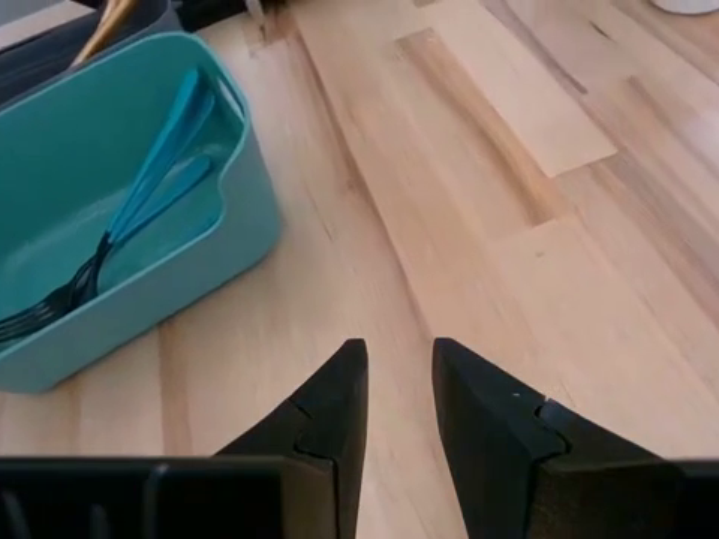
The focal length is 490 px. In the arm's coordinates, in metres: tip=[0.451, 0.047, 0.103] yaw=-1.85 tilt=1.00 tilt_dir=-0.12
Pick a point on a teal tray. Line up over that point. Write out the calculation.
Teal tray: at (81, 210)
Where the gripper would land: (450, 471)
Offset right in the image ≈ -0.227 m
Offset up in the image ≈ 0.174 m
Image right, in the arm's axes = (cos(yaw), sin(yaw)) = (cos(-1.85), sin(-1.85)) = (-0.276, -0.961)
Image up, in the arm's axes = (-sin(yaw), cos(yaw)) = (0.961, -0.276)
Move = offset right × image right + offset up × image up = -0.227 × (-0.276, -0.961) + 0.174 × (0.961, -0.276) = (0.230, 0.170) m
Target = tip + move = (0.451, 0.047) + (0.230, 0.170) = (0.681, 0.217) m
Length of the move = √(0.230² + 0.170²) = 0.286 m
Lined up before moving (within 0.02 m)? 0.286 ≥ 0.02, so no
